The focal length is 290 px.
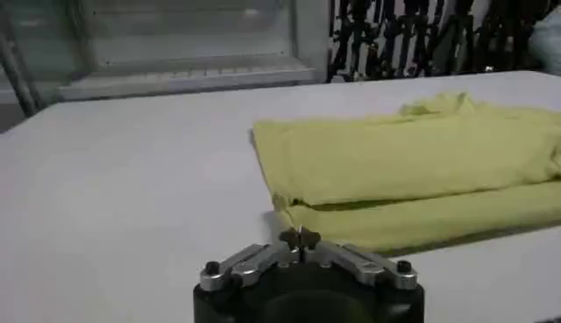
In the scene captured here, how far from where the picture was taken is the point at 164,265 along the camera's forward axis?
236 mm

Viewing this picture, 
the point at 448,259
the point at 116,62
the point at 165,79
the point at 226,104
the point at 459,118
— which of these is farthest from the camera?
the point at 116,62

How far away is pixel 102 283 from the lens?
0.221m

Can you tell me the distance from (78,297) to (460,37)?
5.477 feet

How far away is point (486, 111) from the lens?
50.0 centimetres

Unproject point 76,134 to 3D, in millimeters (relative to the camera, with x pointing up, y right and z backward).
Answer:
(49, -332, -465)

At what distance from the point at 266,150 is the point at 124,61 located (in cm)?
122.6

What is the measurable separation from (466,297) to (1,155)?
575mm

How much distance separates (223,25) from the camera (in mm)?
1319

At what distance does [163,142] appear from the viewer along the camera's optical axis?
0.436m

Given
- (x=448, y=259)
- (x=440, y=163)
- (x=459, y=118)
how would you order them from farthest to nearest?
(x=459, y=118), (x=440, y=163), (x=448, y=259)

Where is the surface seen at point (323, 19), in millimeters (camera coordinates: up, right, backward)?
(507, 146, -1007)

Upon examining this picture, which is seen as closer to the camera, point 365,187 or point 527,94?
point 365,187

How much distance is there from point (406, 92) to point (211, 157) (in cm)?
46.9

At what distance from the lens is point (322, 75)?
1084mm

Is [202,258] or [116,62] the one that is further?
[116,62]

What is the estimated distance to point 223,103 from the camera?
0.588 metres

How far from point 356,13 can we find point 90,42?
114.8 cm

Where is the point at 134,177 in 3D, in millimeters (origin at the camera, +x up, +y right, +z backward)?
(-15, -179, -352)

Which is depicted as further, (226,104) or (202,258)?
(226,104)

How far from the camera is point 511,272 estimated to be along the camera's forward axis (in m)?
0.225

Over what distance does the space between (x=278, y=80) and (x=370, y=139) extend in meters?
0.766

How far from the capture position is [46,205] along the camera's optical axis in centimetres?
30.6
